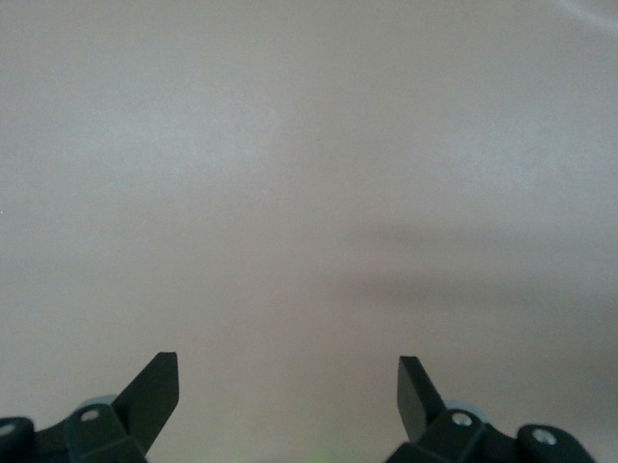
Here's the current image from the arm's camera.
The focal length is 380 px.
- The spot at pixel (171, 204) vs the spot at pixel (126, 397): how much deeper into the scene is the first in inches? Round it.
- 20 inches
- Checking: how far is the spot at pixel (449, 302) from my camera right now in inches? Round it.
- 26 inches
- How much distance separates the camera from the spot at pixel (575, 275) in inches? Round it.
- 26 inches
